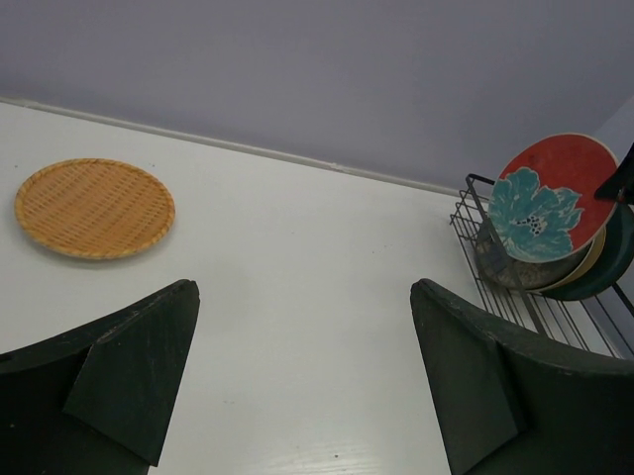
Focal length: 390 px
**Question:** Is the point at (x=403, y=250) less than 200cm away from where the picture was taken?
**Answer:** yes

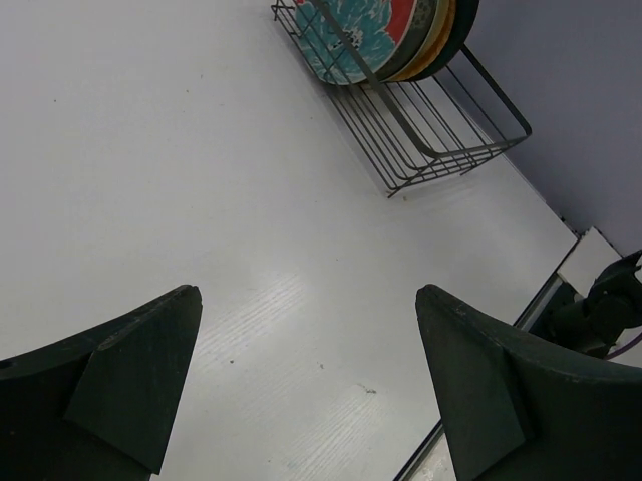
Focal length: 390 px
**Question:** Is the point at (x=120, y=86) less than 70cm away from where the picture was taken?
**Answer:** yes

